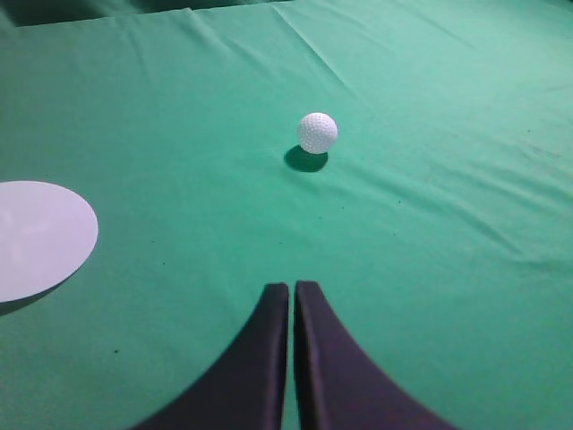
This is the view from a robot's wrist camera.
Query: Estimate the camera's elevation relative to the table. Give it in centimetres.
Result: 27.1 cm
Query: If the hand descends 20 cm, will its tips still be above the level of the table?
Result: nope
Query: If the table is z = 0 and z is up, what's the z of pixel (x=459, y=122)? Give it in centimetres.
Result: 0.0 cm
